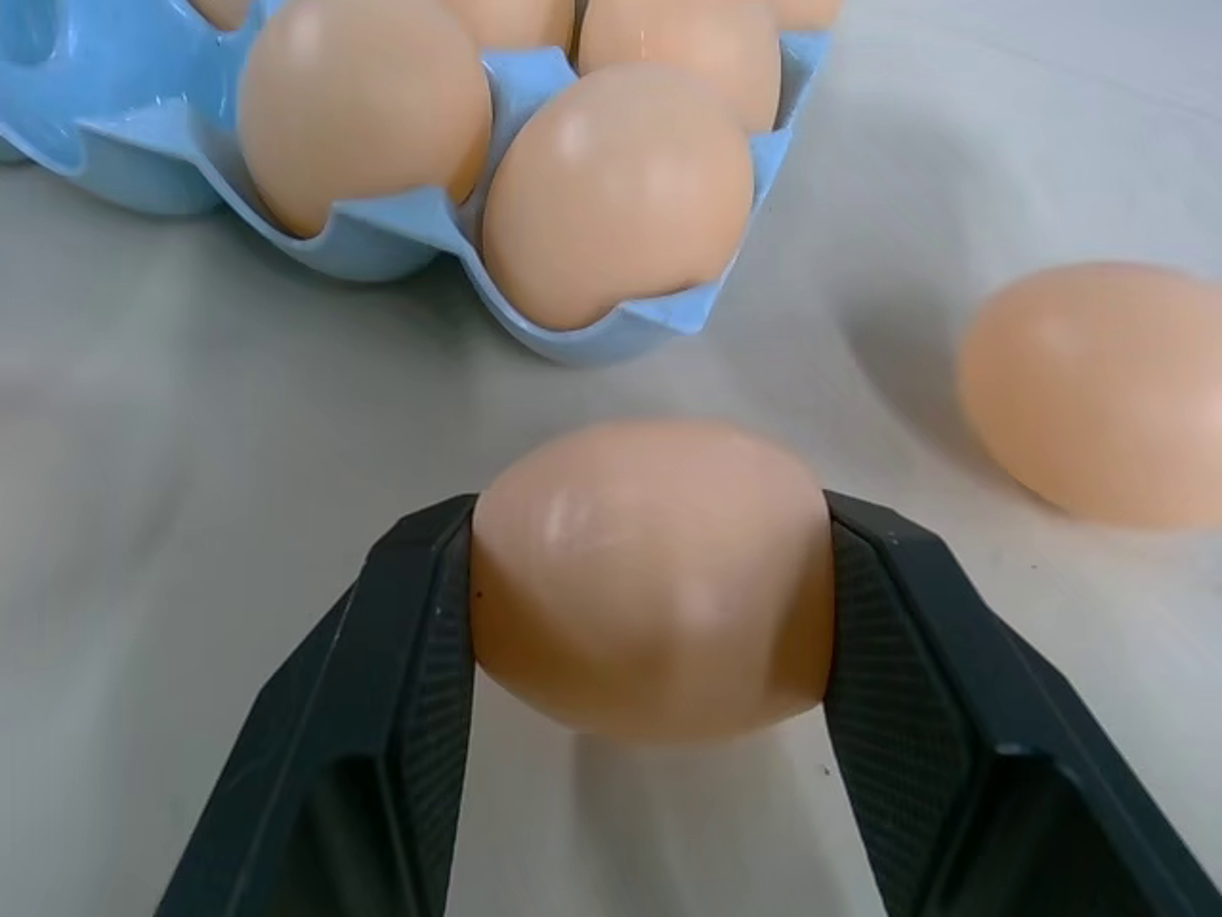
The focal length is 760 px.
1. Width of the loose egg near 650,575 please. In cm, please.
Probably around 4.0 centimetres.
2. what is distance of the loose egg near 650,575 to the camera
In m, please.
0.079 metres or so.
